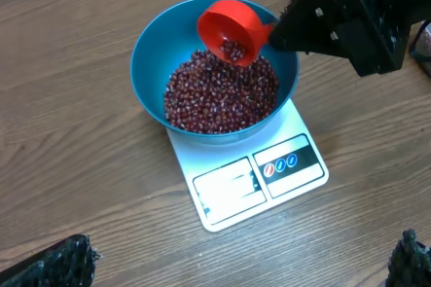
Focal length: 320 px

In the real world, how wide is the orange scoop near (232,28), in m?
0.059 m
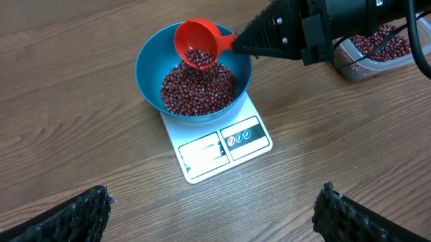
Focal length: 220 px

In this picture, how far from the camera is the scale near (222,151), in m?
0.352 m
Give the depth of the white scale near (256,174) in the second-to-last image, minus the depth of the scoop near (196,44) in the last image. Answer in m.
0.062 m
